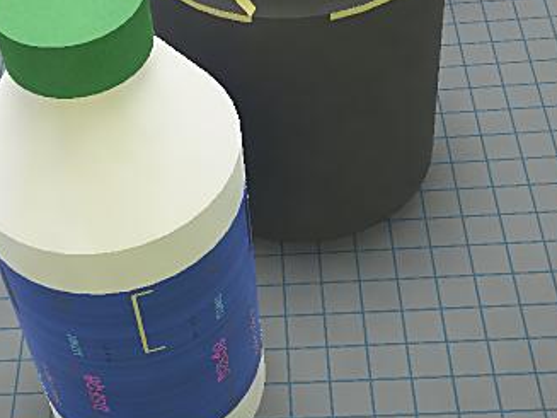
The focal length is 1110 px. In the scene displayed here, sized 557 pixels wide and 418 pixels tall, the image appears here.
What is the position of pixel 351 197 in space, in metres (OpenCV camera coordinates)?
(0.020, -0.003, 0.315)

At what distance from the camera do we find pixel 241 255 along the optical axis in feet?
0.816

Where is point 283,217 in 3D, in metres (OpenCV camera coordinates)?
(0.001, 0.002, 0.319)

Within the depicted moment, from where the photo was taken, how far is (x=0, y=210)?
0.220 m

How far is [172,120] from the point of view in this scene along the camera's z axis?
0.217 m

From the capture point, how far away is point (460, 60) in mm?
382

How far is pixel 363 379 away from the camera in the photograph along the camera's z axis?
0.304 m

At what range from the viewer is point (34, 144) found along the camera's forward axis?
21.1 centimetres

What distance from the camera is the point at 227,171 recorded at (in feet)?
0.745

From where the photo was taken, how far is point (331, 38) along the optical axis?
26.7 centimetres

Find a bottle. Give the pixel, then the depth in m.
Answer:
(118,217), 0.214 m
